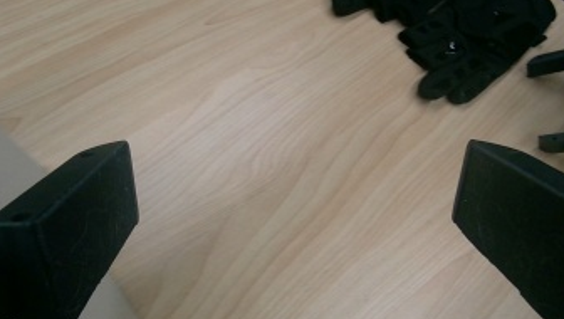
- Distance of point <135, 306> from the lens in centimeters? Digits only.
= 23.2
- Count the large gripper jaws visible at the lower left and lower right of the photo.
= two jaws
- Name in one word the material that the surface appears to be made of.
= wood
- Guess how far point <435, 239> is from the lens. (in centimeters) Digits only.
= 28.8
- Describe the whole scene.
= A light wood-grain surface fills most of the view, with the dark jaws of a gripper reaching in from the left and right edges. Black fabric items that look like gloves lie at the upper right, and parts of another black object show at the right edge. The middle of the surface is empty.
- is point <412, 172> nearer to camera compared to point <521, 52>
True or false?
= true
